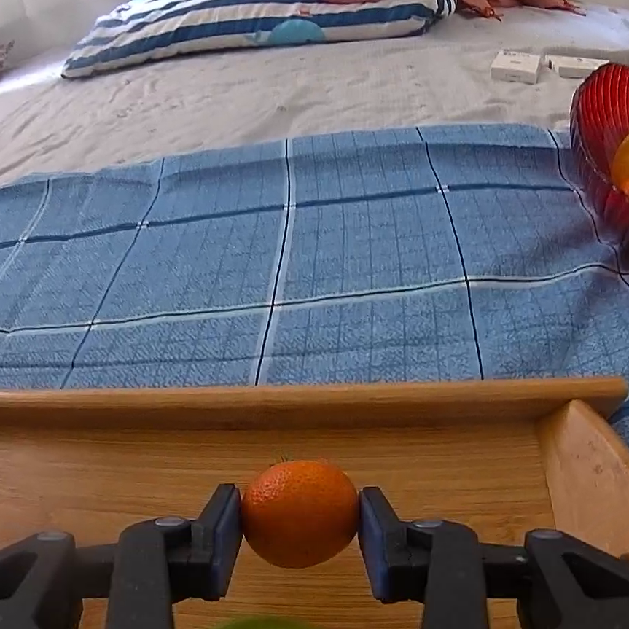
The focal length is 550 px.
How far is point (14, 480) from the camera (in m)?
0.228
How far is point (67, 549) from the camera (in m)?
0.082
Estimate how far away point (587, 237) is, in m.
0.312
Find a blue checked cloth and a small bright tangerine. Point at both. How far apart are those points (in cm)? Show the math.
Blue checked cloth: pixel (425, 254), depth ≈ 31.6 cm
Small bright tangerine: pixel (299, 511), depth ≈ 12.8 cm
Difference in the image plane ≈ 12.6 cm
Depth difference = 31.6 - 12.8 = 18.8 cm
Distance = √(difference in the image plane² + depth difference²) = √(12.6² + 18.8²) = 22.6 cm
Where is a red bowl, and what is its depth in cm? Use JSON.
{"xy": [616, 96], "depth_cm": 30.5}
